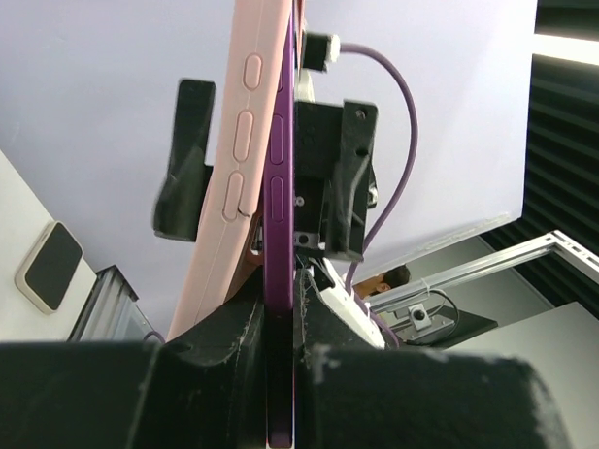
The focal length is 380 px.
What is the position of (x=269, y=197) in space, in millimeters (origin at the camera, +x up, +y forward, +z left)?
(7, 99, 8)

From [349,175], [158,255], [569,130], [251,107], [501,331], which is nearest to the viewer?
[251,107]

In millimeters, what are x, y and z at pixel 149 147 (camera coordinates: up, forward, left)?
(129, 643, 252)

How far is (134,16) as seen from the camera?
0.55 m

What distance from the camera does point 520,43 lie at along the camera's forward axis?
72.2 cm

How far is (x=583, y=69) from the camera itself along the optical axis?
200.1 centimetres

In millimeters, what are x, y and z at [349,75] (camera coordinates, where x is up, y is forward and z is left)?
(264, 676, -89)

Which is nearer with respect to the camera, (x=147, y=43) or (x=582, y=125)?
(x=147, y=43)

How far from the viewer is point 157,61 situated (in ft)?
1.90

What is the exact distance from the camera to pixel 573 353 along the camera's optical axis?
7.800 ft

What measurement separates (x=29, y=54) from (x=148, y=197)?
267 millimetres

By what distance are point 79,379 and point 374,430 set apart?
25 millimetres

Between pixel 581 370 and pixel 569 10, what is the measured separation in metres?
2.04

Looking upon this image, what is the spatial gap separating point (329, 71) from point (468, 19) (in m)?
0.26

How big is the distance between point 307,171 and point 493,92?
2.238ft

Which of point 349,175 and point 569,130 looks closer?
point 349,175

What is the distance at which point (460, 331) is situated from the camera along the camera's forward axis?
75.8 cm

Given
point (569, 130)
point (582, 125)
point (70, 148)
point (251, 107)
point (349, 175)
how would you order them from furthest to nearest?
point (569, 130) → point (582, 125) → point (70, 148) → point (349, 175) → point (251, 107)

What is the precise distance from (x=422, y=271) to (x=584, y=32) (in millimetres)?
1871

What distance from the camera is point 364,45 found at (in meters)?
0.65

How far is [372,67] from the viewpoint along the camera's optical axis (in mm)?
679

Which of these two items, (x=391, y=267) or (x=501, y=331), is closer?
(x=391, y=267)

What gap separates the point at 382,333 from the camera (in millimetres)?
483
